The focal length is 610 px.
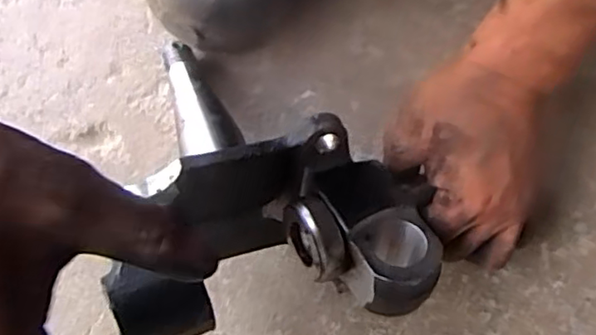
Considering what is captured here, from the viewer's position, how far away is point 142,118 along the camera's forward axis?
0.443m

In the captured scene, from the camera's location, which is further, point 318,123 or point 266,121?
point 266,121

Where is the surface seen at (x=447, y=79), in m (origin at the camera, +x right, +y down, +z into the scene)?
(0.083, -0.049, 0.332)

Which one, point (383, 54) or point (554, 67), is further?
point (383, 54)

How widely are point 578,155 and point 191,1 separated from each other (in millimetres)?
279

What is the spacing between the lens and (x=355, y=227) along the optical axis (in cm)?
31.5

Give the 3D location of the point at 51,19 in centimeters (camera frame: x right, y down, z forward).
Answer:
(-18.1, -10.9, 47.4)

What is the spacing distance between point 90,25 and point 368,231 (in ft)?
0.913

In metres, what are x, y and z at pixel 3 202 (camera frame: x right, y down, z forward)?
(-0.085, 0.011, 0.185)

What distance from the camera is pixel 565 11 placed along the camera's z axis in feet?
0.979

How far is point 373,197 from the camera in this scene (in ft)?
1.086

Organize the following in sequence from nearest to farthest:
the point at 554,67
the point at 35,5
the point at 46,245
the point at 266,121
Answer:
the point at 46,245 < the point at 554,67 < the point at 266,121 < the point at 35,5

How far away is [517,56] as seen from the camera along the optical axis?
315 millimetres

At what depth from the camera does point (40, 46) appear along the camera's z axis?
46.6 centimetres

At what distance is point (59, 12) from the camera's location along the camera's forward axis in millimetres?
476

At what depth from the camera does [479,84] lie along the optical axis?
32.3 centimetres

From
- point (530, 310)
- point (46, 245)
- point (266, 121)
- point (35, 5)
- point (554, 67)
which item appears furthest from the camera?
point (35, 5)

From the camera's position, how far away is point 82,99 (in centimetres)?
45.2

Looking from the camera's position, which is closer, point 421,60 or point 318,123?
point 318,123

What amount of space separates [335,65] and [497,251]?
0.583 ft

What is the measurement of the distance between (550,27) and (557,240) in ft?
0.499

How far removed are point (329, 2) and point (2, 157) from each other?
1.027ft

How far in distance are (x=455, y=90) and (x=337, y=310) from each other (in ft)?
0.528
